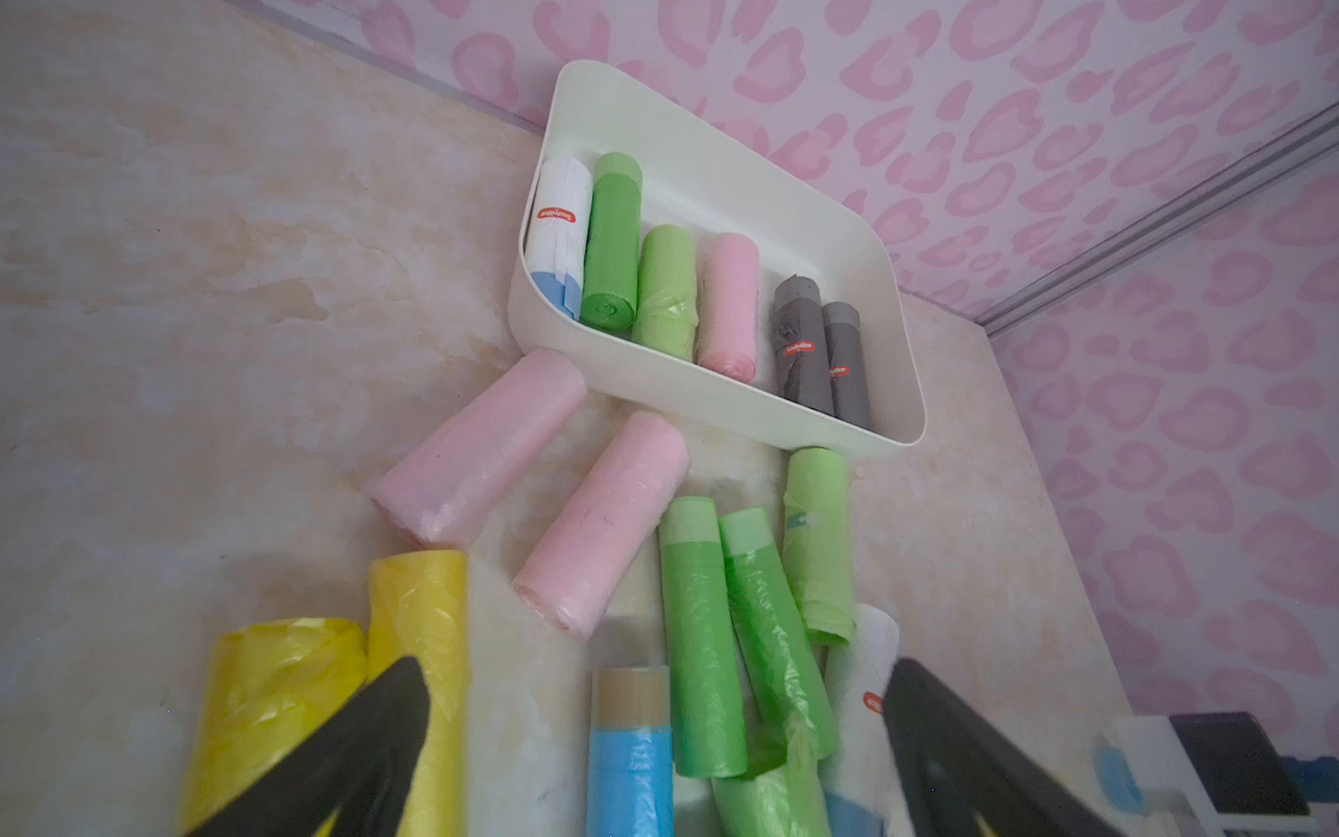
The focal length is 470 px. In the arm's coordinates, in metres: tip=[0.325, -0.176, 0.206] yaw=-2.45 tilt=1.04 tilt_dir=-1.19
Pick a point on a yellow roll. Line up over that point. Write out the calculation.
Yellow roll: at (420, 582)
Spot straight below the gripper: (480, 686)
Gap right in the picture: about -0.041 m
Gap up in the picture: about 0.039 m
Picture right, in the arm's axes = (cos(yaw), sin(yaw)) = (cos(-2.45), sin(-2.45)) = (-0.770, -0.638)
Picture up, in the arm's axes = (-sin(yaw), cos(yaw)) = (0.638, -0.770)
Move = gap right * picture right + gap up * picture up = -0.041 * (-0.770, -0.638) + 0.039 * (0.638, -0.770) = (0.056, -0.004) m
Goal = tip + move = (0.325, -0.176) + (0.056, -0.004) = (0.381, -0.180) m
Length of the move = sqrt(0.056^2 + (-0.004)^2) = 0.056 m
Lined up before the move (within 0.02 m)? 0.056 >= 0.02, so no
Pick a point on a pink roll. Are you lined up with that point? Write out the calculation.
Pink roll: at (569, 577)
Spot straight below the gripper: (480, 686)
Gap right in the picture: about 0.029 m
Gap up in the picture: about 0.047 m
Picture right, in the arm's axes = (cos(yaw), sin(yaw)) = (cos(-2.45), sin(-2.45)) = (-0.770, -0.638)
Picture up, in the arm's axes = (-sin(yaw), cos(yaw)) = (0.638, -0.770)
Move = gap right * picture right + gap up * picture up = 0.029 * (-0.770, -0.638) + 0.047 * (0.638, -0.770) = (0.008, -0.055) m
Goal = tip + move = (0.325, -0.176) + (0.008, -0.055) = (0.333, -0.231) m
Length of the move = sqrt(0.008^2 + (-0.055)^2) = 0.056 m
Lined up (within 0.02 m)? 0.056 >= 0.02, so no
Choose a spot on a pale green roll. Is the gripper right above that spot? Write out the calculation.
Pale green roll: at (667, 277)
Spot straight below the gripper: (480, 686)
Gap right in the picture: about 0.085 m
Gap up in the picture: about 0.263 m
Picture right, in the arm's axes = (cos(yaw), sin(yaw)) = (cos(-2.45), sin(-2.45)) = (-0.770, -0.638)
Picture up, in the arm's axes = (-sin(yaw), cos(yaw)) = (0.638, -0.770)
Move = gap right * picture right + gap up * picture up = 0.085 * (-0.770, -0.638) + 0.263 * (0.638, -0.770) = (0.102, -0.257) m
Goal = tip + move = (0.325, -0.176) + (0.102, -0.257) = (0.427, -0.433) m
Length of the move = sqrt(0.102^2 + (-0.257)^2) = 0.277 m
Lined up (within 0.02 m)? 0.277 >= 0.02, so no
